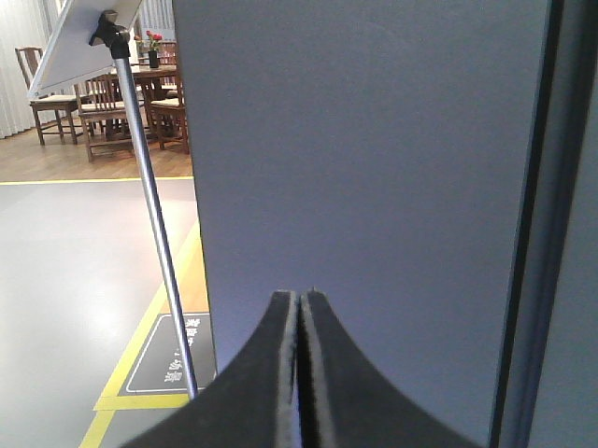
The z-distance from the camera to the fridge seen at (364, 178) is 52.5 cm.
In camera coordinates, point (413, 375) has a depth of 62.5 cm.
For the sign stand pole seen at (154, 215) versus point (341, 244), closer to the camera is point (341, 244).
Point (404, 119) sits 49.9 cm from the camera.
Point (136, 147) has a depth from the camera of 83.8 cm.
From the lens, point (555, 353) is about 60.4 cm away.
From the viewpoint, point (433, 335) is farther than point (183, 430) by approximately 54.2 cm.
